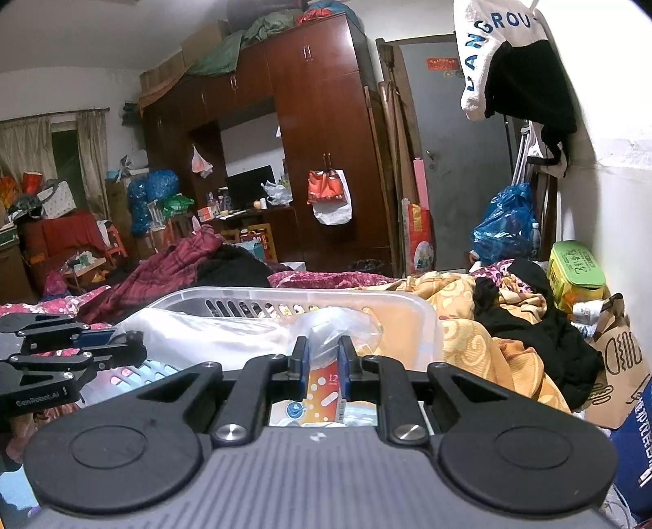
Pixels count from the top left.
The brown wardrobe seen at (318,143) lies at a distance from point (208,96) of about 1.30 meters.
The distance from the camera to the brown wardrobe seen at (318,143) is 2.25 meters.
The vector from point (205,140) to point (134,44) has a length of 1.74 meters.
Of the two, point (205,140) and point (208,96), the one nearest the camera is point (208,96).
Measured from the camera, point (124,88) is 2.84 meters away.
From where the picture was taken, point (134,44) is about 2.32 meters away.
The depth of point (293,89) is 2.15 meters.
